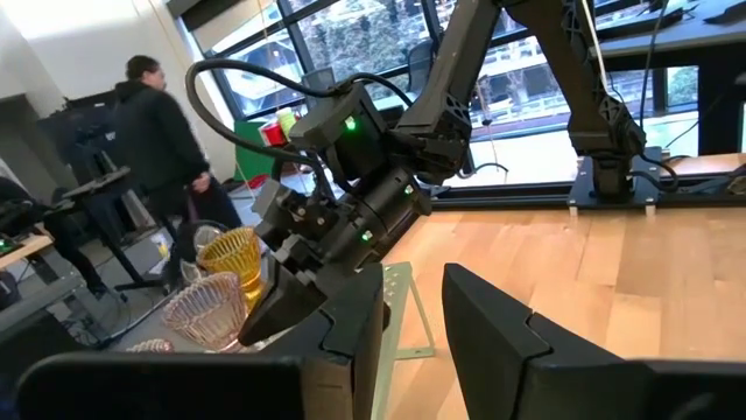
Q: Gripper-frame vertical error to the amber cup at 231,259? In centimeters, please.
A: 13.2 cm down
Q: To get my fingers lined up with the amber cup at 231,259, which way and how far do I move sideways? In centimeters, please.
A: 17.0 cm left
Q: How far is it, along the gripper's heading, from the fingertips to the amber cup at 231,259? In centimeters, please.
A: 27.3 cm
